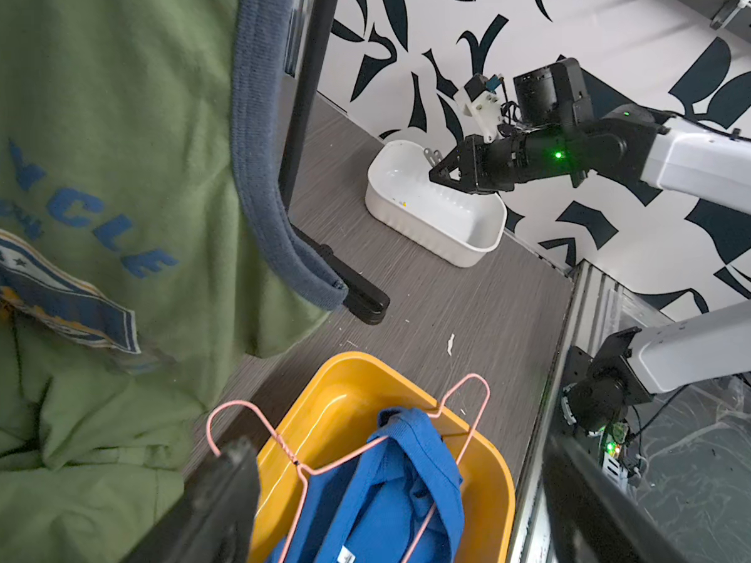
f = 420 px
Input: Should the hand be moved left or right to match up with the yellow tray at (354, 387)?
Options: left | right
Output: left
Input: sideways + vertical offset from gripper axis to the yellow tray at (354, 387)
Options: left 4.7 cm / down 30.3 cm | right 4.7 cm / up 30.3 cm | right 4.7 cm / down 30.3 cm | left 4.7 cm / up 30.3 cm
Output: left 4.7 cm / down 30.3 cm
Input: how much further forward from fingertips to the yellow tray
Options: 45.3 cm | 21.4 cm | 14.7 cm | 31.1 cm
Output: 31.1 cm
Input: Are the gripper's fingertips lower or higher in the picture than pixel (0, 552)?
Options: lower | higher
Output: higher
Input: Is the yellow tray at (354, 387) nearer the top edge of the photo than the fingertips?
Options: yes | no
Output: yes
